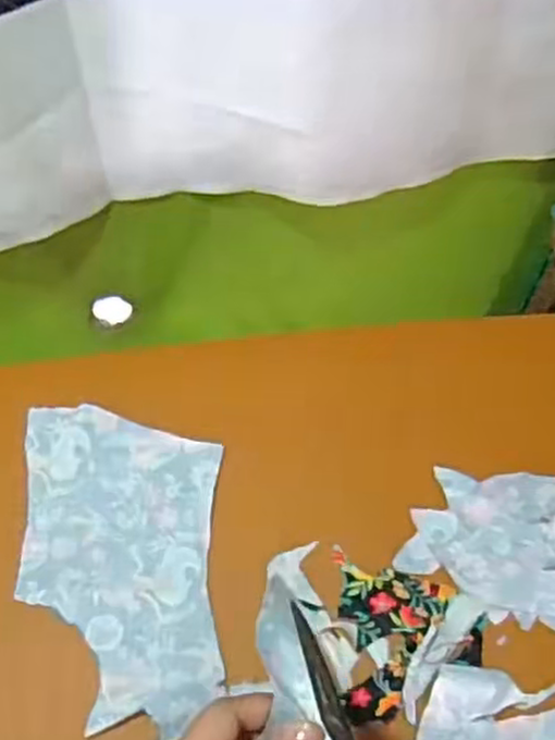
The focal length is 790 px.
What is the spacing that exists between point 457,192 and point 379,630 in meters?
0.594

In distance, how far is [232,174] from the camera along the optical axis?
0.845 meters

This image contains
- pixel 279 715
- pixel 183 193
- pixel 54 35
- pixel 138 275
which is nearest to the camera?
pixel 279 715

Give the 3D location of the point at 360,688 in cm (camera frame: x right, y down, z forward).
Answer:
(5.8, 21.9, 52.0)

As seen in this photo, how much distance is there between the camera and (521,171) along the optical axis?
3.143 feet

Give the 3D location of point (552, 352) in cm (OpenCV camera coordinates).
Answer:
(23.7, -1.1, 71.5)

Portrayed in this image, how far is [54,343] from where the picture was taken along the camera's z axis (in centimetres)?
100.8

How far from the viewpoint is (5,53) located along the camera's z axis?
699 millimetres

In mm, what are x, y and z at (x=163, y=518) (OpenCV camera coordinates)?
(-87, 114, 592)

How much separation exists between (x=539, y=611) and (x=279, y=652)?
1.028ft

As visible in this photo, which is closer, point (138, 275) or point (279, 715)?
point (279, 715)

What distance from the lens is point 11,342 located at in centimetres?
98.6

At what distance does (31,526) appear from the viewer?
58.2cm

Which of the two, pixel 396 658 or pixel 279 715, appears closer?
pixel 279 715

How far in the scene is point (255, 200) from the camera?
0.924m

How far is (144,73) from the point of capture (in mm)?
746

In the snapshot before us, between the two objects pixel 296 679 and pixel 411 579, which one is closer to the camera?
pixel 296 679

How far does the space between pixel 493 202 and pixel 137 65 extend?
45.1cm

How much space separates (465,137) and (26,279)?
49.2 cm

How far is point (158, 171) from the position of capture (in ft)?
2.748

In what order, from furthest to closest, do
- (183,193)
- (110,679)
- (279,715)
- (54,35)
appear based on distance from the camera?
(183,193) > (54,35) > (110,679) > (279,715)

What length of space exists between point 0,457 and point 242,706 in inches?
19.59

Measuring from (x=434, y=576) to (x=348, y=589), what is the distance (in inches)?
2.55
